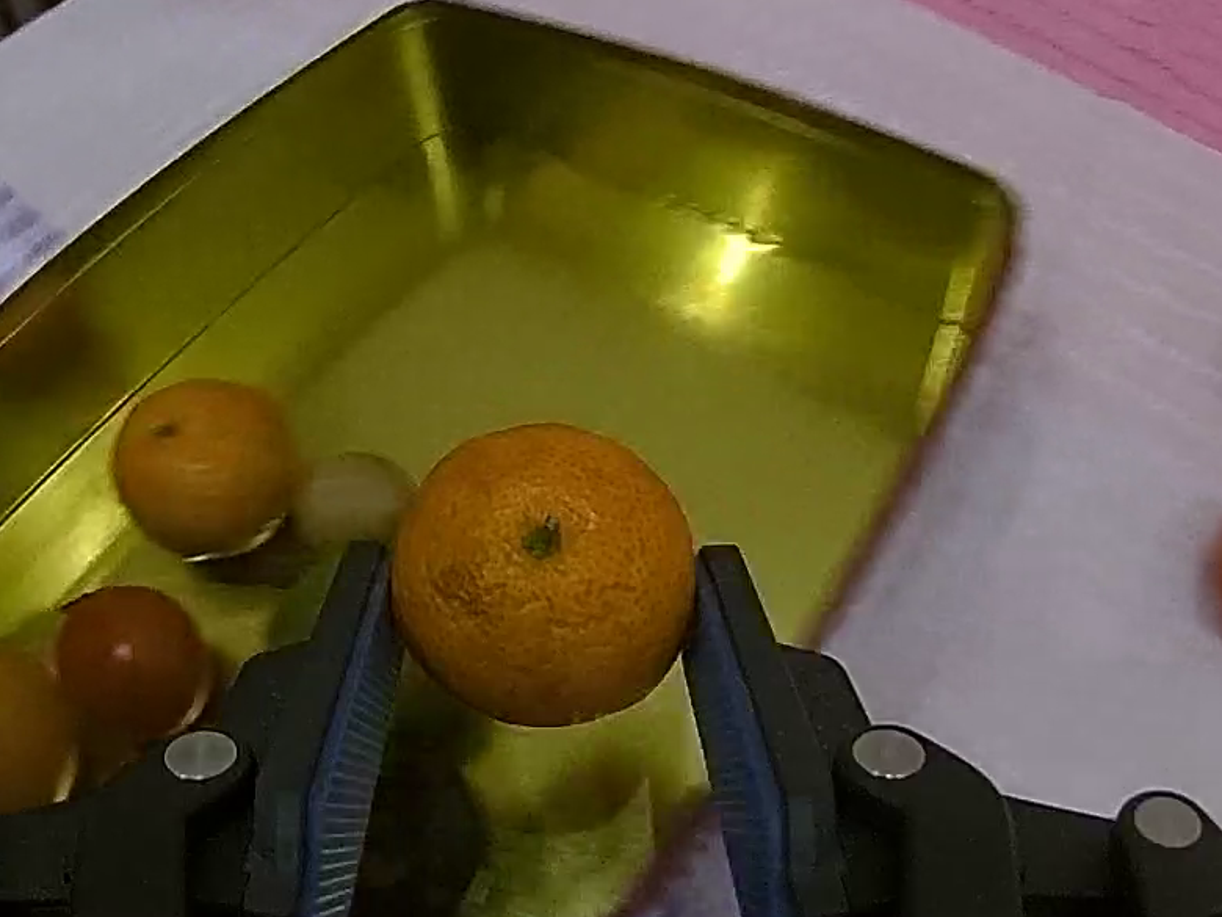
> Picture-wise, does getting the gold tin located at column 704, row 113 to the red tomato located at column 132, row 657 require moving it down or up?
Down
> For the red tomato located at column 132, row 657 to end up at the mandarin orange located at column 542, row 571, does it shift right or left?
Right
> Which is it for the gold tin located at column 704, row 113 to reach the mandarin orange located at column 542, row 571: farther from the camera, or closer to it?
Closer
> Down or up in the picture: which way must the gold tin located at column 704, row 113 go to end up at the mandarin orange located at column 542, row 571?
Down
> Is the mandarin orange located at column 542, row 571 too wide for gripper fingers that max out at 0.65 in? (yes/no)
Yes
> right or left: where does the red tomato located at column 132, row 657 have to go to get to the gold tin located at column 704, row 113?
Right
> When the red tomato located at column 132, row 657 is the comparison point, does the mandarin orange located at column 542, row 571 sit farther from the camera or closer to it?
Closer
